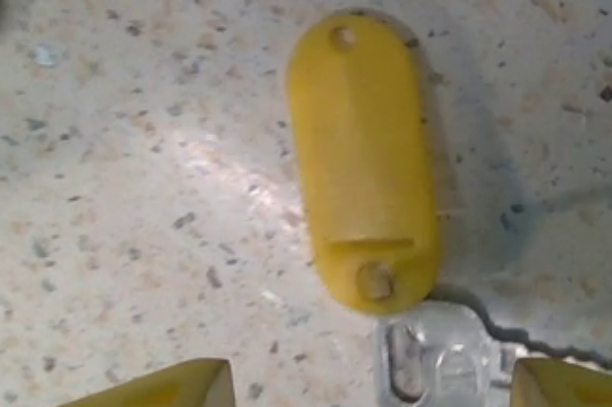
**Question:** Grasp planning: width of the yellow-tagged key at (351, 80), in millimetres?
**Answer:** Somewhere near 21 mm.

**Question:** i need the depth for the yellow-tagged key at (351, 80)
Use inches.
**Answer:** 4.6 in, roughly.

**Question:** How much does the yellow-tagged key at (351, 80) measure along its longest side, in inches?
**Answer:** Around 1.9 in long.

